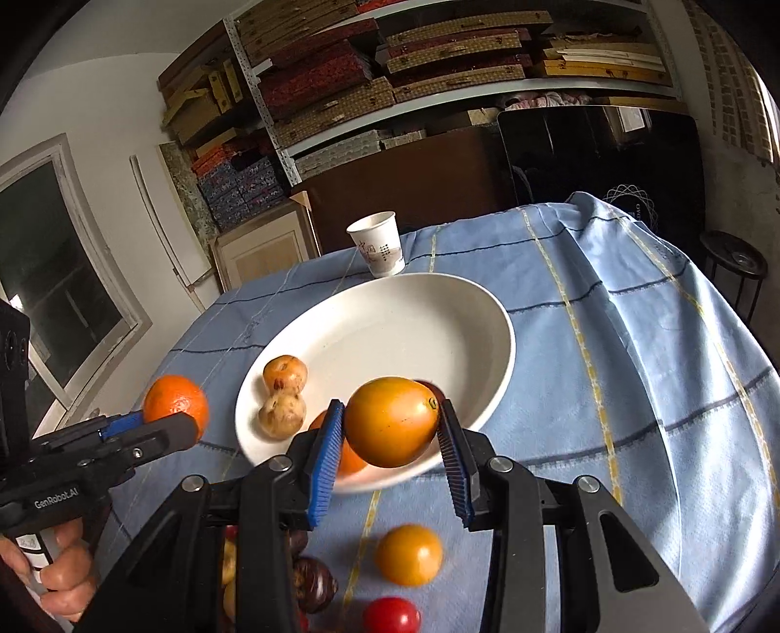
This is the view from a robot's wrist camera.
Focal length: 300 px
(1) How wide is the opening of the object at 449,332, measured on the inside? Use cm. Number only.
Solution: 25.0
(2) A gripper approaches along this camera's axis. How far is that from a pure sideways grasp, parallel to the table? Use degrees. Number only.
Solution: 32
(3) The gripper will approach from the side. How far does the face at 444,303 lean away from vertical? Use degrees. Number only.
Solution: 51
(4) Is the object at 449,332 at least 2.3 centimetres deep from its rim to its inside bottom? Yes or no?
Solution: yes
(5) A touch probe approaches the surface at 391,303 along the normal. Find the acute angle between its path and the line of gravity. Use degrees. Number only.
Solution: 33
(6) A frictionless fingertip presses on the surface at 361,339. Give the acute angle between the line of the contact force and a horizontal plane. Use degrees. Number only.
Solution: 87
